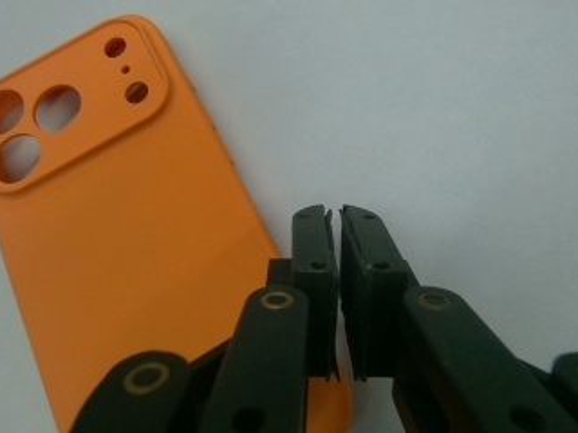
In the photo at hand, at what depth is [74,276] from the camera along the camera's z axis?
0.115 m

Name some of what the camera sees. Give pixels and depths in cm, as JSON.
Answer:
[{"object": "orange phone case", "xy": [118, 235], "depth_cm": 11.6}]

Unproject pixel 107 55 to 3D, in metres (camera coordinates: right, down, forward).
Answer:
(-0.061, -0.054, 0.131)

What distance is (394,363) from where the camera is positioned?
0.243ft

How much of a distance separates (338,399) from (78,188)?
0.319 ft

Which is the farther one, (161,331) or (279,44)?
(279,44)

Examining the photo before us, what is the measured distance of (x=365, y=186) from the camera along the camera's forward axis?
0.398 ft

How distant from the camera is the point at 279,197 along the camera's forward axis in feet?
0.407

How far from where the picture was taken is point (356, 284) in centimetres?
7.6

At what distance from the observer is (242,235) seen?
112 millimetres

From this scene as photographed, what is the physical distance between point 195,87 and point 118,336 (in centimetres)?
8.5

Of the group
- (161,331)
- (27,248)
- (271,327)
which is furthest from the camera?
(27,248)

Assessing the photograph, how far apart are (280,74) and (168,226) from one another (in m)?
0.064

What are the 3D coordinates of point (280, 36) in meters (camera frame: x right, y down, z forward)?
(-0.003, -0.064, 0.138)

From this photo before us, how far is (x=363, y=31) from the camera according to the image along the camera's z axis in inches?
5.29

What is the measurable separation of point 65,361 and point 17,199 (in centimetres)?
5.4

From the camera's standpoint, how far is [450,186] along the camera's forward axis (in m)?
0.118

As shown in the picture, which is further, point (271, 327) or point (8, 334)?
point (8, 334)
